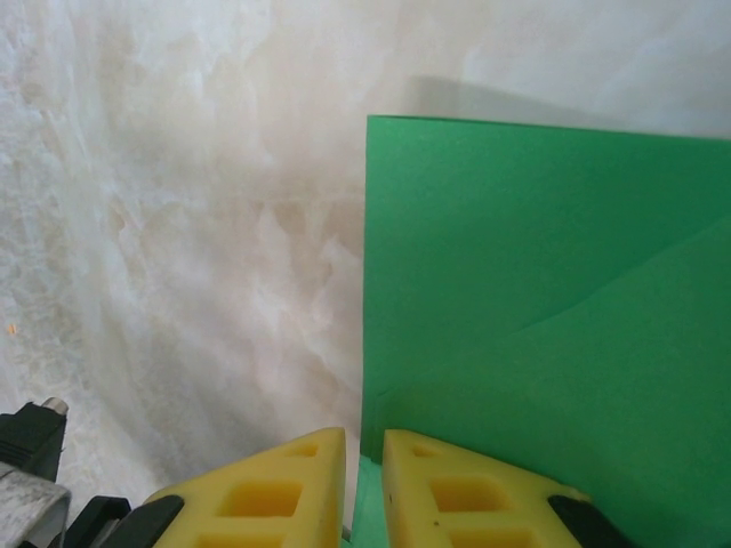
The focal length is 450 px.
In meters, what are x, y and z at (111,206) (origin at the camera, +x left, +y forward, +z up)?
(0.091, 0.160, 0.026)

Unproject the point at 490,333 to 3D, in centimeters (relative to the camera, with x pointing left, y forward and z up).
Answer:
(-1.9, 6.9, -0.9)

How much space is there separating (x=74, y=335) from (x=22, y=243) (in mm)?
76

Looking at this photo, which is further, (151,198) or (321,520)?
(151,198)

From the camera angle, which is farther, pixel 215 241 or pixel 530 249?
pixel 215 241

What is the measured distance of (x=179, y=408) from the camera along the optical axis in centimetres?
15.7

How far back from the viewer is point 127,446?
204mm

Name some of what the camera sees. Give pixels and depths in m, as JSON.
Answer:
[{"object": "paper", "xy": [548, 285], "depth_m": 0.062}]

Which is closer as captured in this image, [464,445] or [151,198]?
[464,445]

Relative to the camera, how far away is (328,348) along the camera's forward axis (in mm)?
100

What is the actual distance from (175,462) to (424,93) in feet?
0.535

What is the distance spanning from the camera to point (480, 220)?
0.216 ft

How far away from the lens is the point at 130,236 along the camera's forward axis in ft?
0.506

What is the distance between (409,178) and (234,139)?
5.4 cm

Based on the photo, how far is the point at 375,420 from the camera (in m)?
0.090

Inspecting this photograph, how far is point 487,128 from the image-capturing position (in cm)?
6.2

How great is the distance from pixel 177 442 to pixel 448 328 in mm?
134

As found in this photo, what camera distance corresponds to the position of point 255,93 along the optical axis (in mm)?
98
